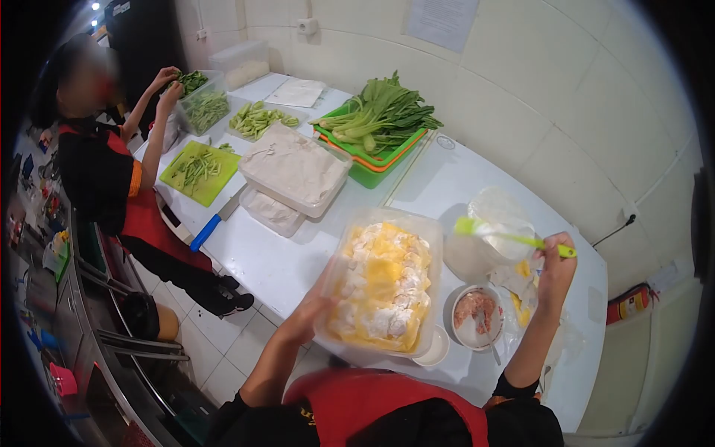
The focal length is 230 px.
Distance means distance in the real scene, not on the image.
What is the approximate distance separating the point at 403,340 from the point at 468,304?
0.746ft

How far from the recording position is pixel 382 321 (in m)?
0.305

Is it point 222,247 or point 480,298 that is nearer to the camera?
point 480,298

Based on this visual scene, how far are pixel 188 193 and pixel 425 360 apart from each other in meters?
0.803

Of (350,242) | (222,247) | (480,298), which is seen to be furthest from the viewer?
(222,247)

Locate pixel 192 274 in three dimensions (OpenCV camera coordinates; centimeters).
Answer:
(-111.8, 32.5, 121.0)

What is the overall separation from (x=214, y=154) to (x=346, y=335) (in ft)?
2.352

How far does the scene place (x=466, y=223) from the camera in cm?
33.4

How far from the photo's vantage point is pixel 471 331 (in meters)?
0.458

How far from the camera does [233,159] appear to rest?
64.8cm

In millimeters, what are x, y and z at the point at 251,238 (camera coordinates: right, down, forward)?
(-282, 34, 549)

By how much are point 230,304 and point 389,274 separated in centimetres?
130.6

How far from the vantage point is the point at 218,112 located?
728mm

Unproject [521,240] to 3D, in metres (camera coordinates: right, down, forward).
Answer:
(0.224, 0.020, 0.261)

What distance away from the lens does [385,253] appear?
36.4 centimetres

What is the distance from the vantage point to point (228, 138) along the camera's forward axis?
705 millimetres

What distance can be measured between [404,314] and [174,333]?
1.692m

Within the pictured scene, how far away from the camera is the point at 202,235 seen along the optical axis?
0.513 metres

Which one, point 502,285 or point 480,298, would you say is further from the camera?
point 502,285

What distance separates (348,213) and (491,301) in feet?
1.406

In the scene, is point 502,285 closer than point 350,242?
No

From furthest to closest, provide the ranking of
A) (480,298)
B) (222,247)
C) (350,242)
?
1. (222,247)
2. (480,298)
3. (350,242)

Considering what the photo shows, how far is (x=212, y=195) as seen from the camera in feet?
1.903
